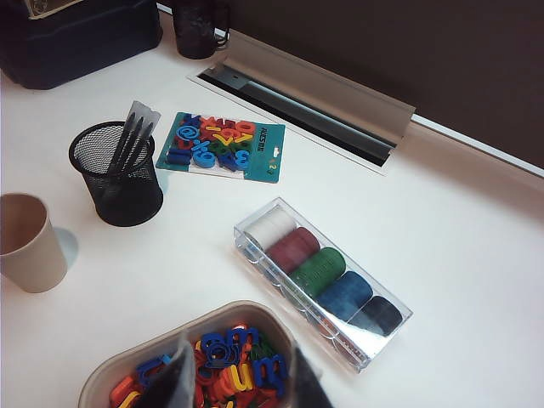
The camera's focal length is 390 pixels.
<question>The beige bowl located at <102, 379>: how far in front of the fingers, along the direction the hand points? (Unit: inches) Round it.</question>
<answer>Estimated 6in.</answer>
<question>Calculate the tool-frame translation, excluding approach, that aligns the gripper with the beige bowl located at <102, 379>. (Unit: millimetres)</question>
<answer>It's 146mm left and 226mm down.</answer>
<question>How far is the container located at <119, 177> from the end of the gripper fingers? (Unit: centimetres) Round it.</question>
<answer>37cm in a straight line.</answer>
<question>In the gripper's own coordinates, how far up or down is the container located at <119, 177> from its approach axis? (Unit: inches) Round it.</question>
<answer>Go 4in down.</answer>
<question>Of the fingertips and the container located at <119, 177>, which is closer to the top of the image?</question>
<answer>The container located at <119, 177> is nearer the top of the image than the fingertips.</answer>
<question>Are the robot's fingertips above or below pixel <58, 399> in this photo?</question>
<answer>In the photo, the robot's fingertips are above pixel <58, 399>.</answer>
